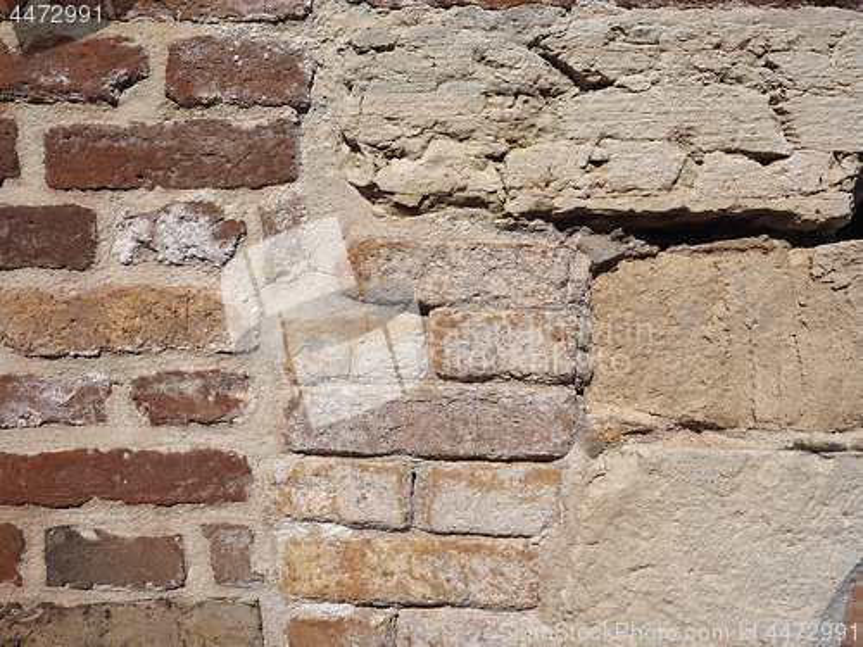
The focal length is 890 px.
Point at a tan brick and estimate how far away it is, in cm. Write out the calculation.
Position in the image: (413, 570)
Opposite edges: (285, 566), (537, 573)
Size in the image = sqrt((537 - 285)^2 + (573 - 566)^2) = 252 px
Real size ≈ 21.1 cm
Distance from the camera = focal length * real size / size in the image = 890 * 21.1 / 252 = 74.5 cm
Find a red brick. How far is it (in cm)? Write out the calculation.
Position in the image: (171, 156)
Opposite edges: (45, 157), (297, 152)
Size in the image = sqrt((297 - 45)^2 + (157 - 152)^2) = 252 px
Real size ≈ 20.8 cm
Distance from the camera = focal length * real size / size in the image = 890 * 20.8 / 252 = 73.5 cm
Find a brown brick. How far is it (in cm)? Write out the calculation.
Position in the image: (444, 423)
Opposite edges: (289, 427), (572, 420)
Size in the image = sqrt((572 - 289)^2 + (427 - 420)^2) = 283 px
Real size ≈ 23.6 cm
Distance from the camera = focal length * real size / size in the image = 890 * 23.6 / 283 = 74.2 cm
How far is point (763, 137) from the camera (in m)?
0.717
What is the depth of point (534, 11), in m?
0.715
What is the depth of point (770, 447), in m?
0.743
